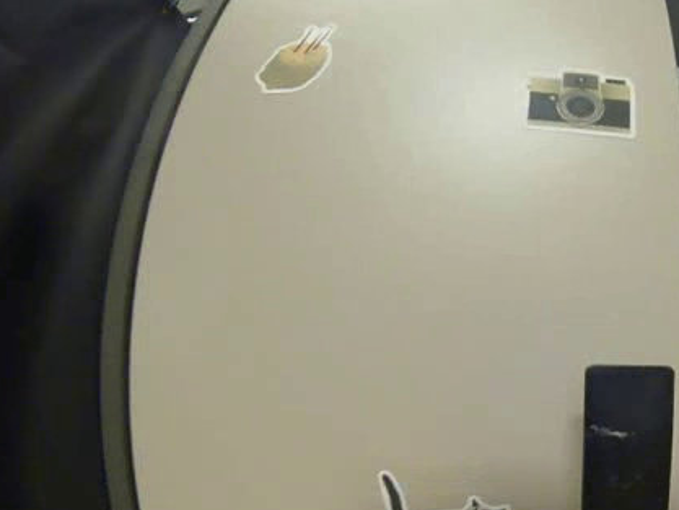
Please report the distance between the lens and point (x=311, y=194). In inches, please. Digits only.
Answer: 8.8
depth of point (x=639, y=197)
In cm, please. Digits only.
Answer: 18.0
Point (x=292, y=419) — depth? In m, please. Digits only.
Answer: 0.199
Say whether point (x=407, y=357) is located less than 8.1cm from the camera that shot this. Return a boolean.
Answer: False
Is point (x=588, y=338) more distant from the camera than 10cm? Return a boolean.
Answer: True
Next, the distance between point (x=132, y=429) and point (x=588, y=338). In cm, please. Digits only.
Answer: 20.7
